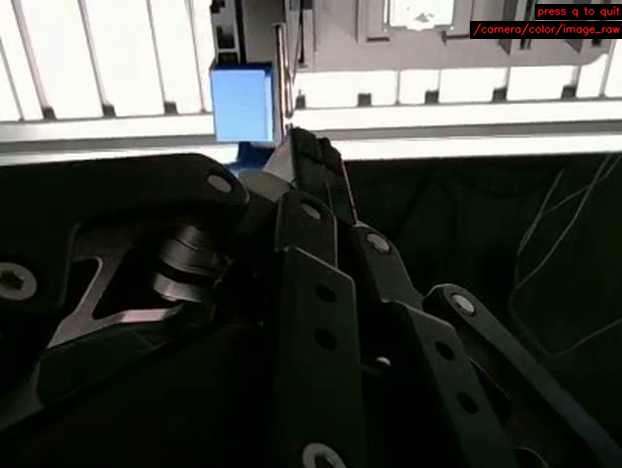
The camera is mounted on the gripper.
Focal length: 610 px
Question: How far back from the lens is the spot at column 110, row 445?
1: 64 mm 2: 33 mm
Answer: 1: 64 mm

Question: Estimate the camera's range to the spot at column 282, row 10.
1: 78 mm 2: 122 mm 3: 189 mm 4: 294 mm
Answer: 3: 189 mm

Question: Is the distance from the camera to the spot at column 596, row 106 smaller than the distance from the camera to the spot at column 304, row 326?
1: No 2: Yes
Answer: 1: No

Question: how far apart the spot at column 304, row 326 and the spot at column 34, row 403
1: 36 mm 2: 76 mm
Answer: 1: 36 mm

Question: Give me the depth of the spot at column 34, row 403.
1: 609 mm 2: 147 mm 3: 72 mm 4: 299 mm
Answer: 3: 72 mm

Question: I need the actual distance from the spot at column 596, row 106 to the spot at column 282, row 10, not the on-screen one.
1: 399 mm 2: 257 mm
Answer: 2: 257 mm

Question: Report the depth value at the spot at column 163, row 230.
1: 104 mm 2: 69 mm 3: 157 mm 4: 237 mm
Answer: 1: 104 mm

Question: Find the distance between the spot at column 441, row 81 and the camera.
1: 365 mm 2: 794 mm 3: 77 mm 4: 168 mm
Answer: 1: 365 mm

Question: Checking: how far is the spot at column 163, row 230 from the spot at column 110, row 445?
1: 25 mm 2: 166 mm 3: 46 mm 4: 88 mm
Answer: 3: 46 mm

